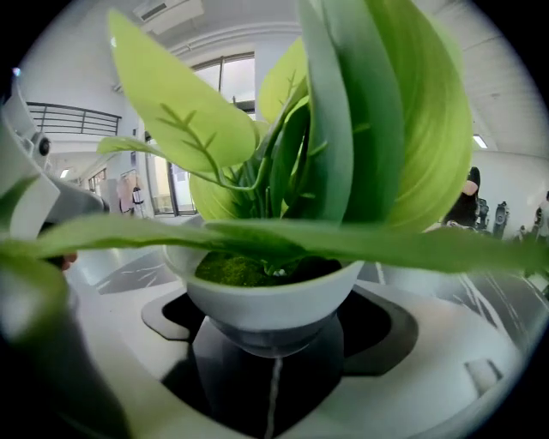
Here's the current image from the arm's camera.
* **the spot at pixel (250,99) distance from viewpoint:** 232 cm
